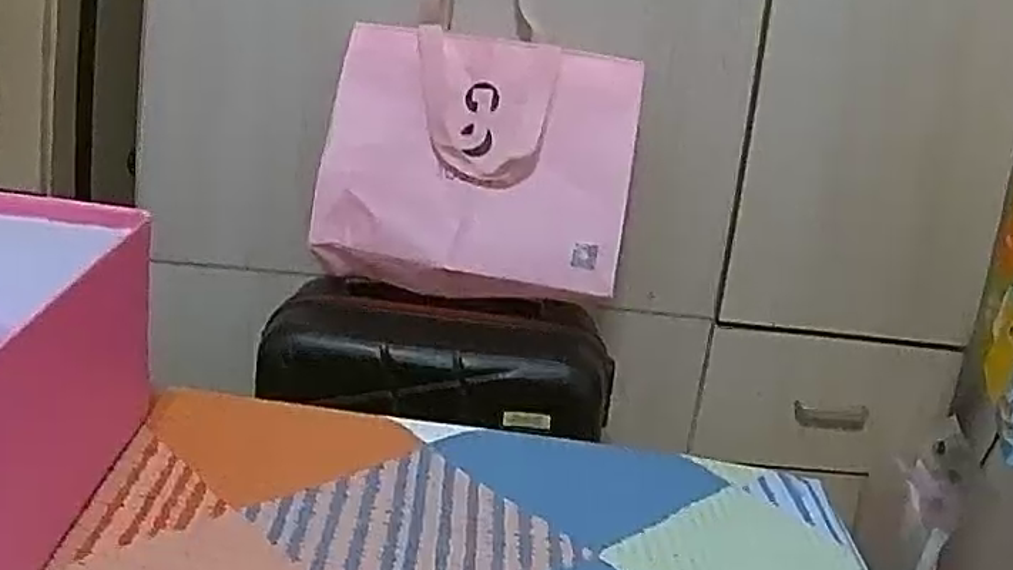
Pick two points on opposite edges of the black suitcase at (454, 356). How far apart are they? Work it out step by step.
Actual size: about 36.4 cm
Opposite edges: (261, 332), (615, 376)
Size in pixels = sqrt((615 - 261)^2 + (376 - 332)^2) = 357 px
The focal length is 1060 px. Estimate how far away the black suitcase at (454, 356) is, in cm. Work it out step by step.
Depth = focal length * actual size / size in pixels = 1060 * 36.4 / 357 = 108.1 cm
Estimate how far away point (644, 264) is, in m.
1.25
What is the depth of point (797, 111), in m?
1.19
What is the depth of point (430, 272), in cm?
108.8
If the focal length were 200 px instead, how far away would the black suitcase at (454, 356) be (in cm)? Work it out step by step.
Depth = focal length * actual size / size in pixels = 200 * 36.4 / 357 = 20.4 cm
